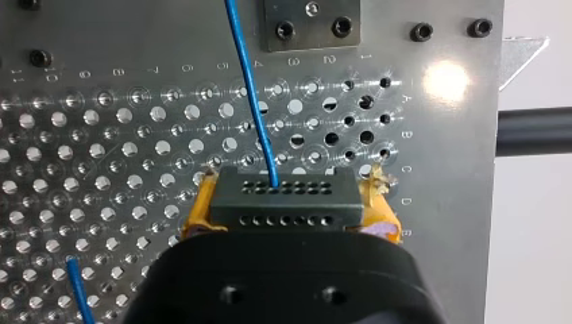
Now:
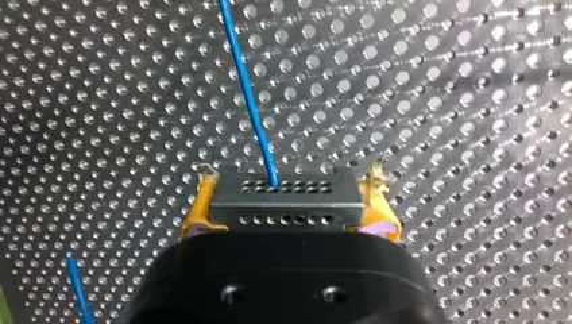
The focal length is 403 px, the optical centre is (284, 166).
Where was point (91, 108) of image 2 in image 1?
out of view
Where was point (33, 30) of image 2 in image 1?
out of view
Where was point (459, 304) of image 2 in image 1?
out of view
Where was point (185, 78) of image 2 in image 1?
out of view
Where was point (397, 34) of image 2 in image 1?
out of view
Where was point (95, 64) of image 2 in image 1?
out of view
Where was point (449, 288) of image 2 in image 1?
out of view
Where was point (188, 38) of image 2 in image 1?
out of view
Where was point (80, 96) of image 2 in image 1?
out of view
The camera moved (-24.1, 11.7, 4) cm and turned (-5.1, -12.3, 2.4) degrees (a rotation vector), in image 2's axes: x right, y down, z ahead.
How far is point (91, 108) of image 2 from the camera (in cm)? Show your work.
Same point in image 1: out of view, so can't triangulate
Estimated depth ~ 34.7 cm
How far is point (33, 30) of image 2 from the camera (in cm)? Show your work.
Same point in image 1: out of view, so can't triangulate
Estimated depth ~ 33.6 cm
